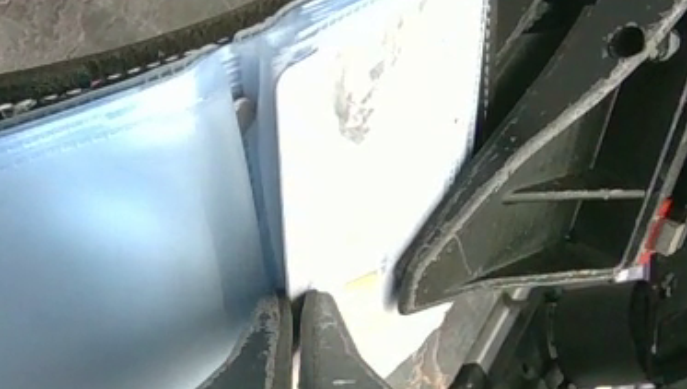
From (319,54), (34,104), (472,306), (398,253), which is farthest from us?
(472,306)

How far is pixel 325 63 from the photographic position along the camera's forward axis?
13.0 centimetres

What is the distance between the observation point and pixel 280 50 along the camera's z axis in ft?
0.399

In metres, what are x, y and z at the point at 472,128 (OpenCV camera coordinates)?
(0.029, -0.015, 0.182)

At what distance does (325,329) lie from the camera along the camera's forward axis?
119 mm

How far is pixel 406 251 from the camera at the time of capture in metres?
0.178

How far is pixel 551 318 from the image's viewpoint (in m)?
0.492

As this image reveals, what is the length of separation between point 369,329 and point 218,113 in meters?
0.073

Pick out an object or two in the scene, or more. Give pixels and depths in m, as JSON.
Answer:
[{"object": "greyish-white card", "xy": [352, 135], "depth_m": 0.143}]

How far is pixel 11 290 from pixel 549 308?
429mm

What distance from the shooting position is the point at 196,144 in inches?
4.63

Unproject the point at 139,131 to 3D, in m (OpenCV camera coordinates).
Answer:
(-0.029, -0.009, 0.111)

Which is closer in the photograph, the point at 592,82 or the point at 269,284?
the point at 269,284

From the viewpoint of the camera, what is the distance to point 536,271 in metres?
0.208

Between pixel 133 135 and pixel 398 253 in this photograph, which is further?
pixel 398 253

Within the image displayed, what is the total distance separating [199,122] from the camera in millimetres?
117

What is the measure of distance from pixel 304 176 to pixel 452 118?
0.168ft

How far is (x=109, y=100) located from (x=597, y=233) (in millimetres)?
154
